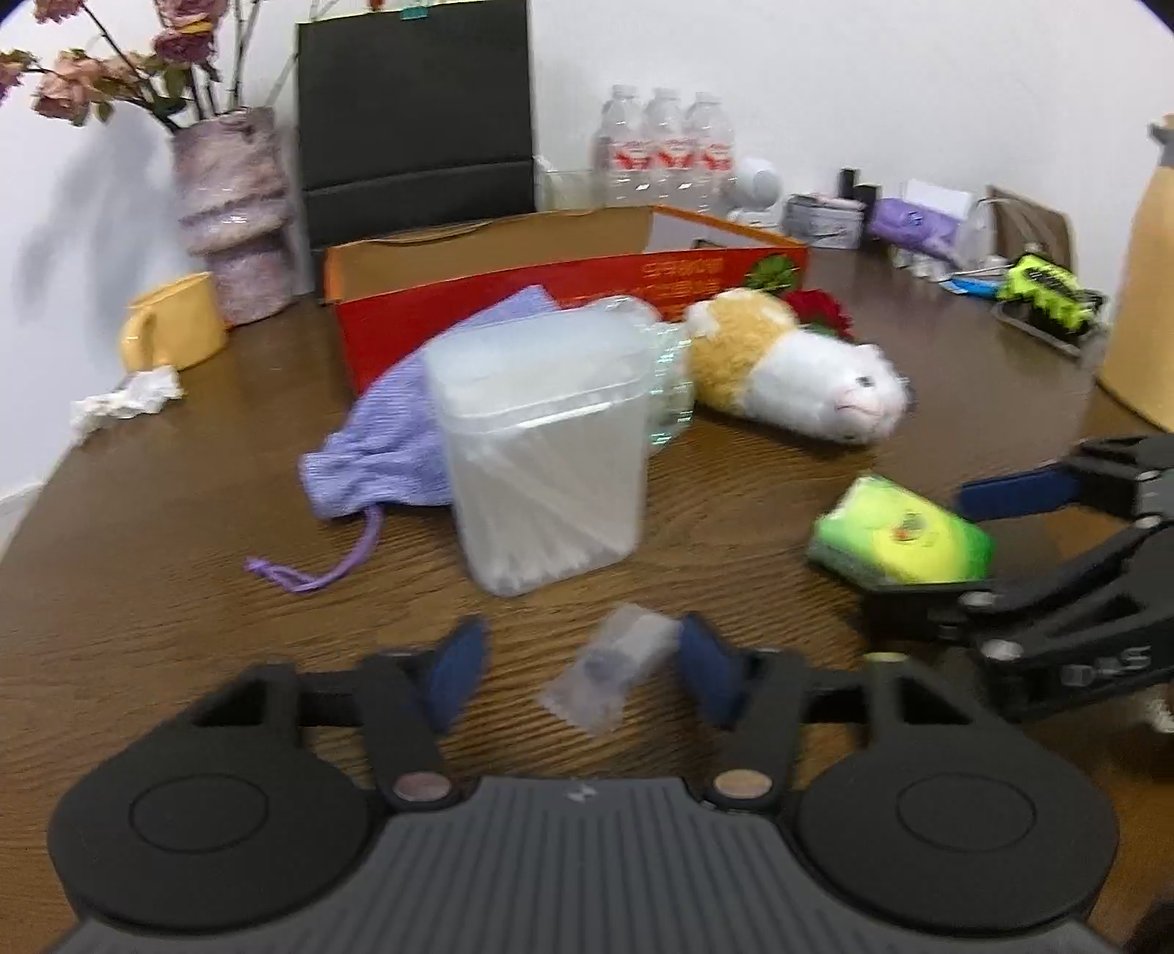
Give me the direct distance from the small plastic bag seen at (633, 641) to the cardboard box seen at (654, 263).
23.5 centimetres
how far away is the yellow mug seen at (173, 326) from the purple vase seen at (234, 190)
15.5 centimetres
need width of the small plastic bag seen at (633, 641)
2.0 centimetres
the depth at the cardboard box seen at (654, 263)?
31.0 centimetres
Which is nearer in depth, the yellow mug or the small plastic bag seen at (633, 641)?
the small plastic bag
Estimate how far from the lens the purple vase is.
40.5 centimetres
